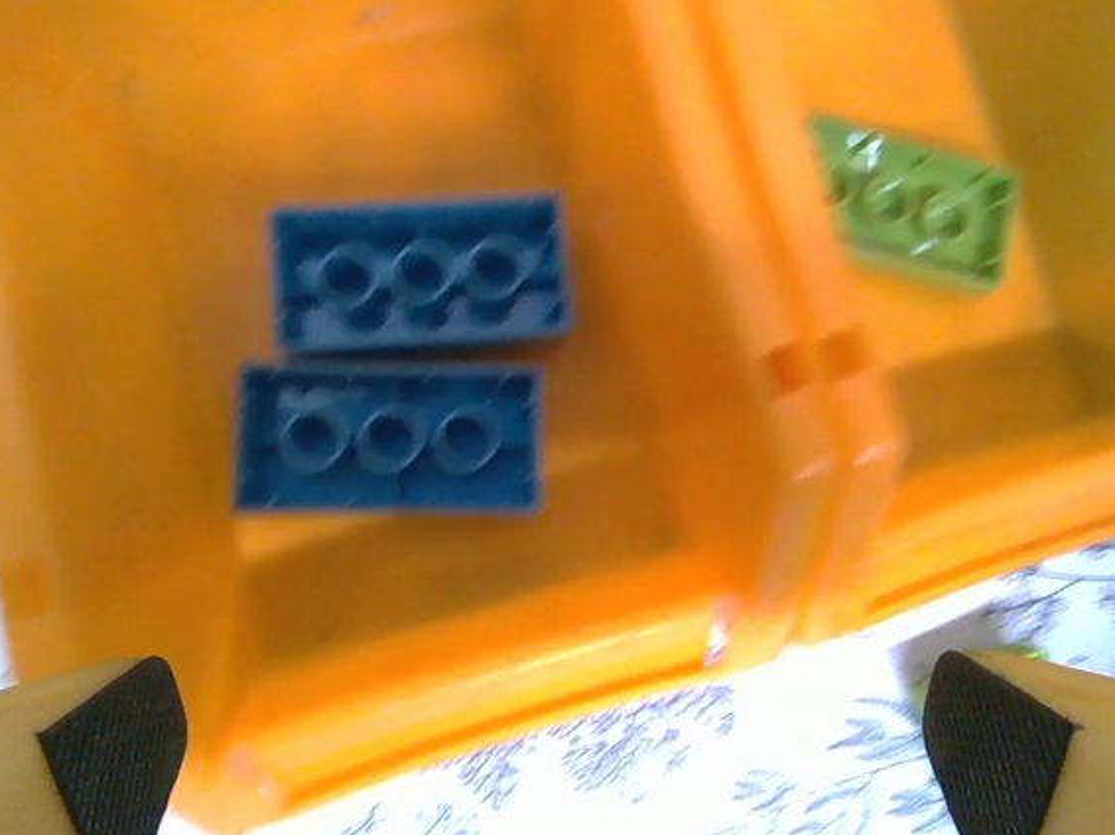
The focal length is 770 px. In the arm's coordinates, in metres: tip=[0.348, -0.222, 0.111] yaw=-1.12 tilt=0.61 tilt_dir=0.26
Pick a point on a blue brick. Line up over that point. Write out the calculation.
Blue brick: pixel (335, 434)
Where the gripper would land: (515, 633)
Offset right in the picture ≈ -0.036 m
Offset up in the picture ≈ 0.041 m
Picture right, in the arm's axes = (cos(yaw), sin(yaw)) = (cos(-1.12), sin(-1.12)) = (0.436, -0.900)
Picture up, in the arm's axes = (-sin(yaw), cos(yaw)) = (0.900, 0.436)
Move = offset right × picture right + offset up × picture up = -0.036 × (0.436, -0.900) + 0.041 × (0.900, 0.436) = (0.021, 0.050) m
Goal = tip + move = (0.348, -0.222) + (0.021, 0.050) = (0.369, -0.172) m
Length of the move = √(0.021² + 0.050²) = 0.054 m
Lined up before moving (within 0.02 m)? 0.054 ≥ 0.02, so no
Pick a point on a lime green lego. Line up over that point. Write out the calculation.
Lime green lego: pixel (926, 211)
Where the gripper would land: (515, 633)
Offset right in the picture ≈ 0.107 m
Offset up in the picture ≈ 0.096 m
Picture right, in the arm's axes = (cos(yaw), sin(yaw)) = (cos(-1.12), sin(-1.12)) = (0.436, -0.900)
Picture up, in the arm's axes = (-sin(yaw), cos(yaw)) = (0.900, 0.436)
Move = offset right × picture right + offset up × picture up = 0.107 × (0.436, -0.900) + 0.096 × (0.900, 0.436) = (0.133, -0.054) m
Goal = tip + move = (0.348, -0.222) + (0.133, -0.054) = (0.481, -0.276) m
Length of the move = √(0.133² + (-0.054)²) = 0.144 m
Lined up before moving (within 0.02 m)? 0.144 ≥ 0.02, so no
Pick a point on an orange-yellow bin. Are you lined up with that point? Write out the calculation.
Orange-yellow bin: pixel (117, 99)
Where the gripper would land: (515, 633)
Offset right in the picture ≈ -0.088 m
Offset up in the picture ≈ 0.119 m
Picture right, in the arm's axes = (cos(yaw), sin(yaw)) = (cos(-1.12), sin(-1.12)) = (0.436, -0.900)
Picture up, in the arm's axes = (-sin(yaw), cos(yaw)) = (0.900, 0.436)
Move = offset right × picture right + offset up × picture up = -0.088 × (0.436, -0.900) + 0.119 × (0.900, 0.436) = (0.069, 0.131) m
Goal = tip + move = (0.348, -0.222) + (0.069, 0.131) = (0.417, -0.091) m
Length of the move = √(0.069² + 0.131²) = 0.148 m
Lined up (within 0.02 m)? 0.148 ≥ 0.02, so no
